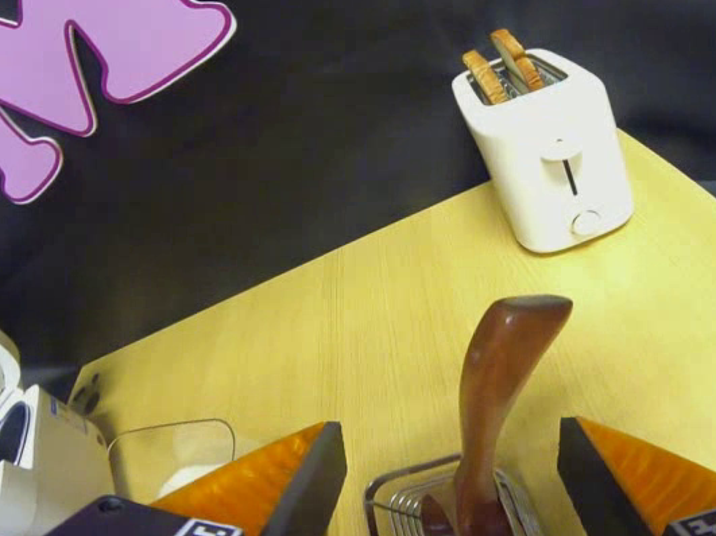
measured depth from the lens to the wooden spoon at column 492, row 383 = 144 millimetres
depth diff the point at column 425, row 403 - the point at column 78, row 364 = -395 millimetres
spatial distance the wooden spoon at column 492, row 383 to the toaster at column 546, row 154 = 247 millimetres
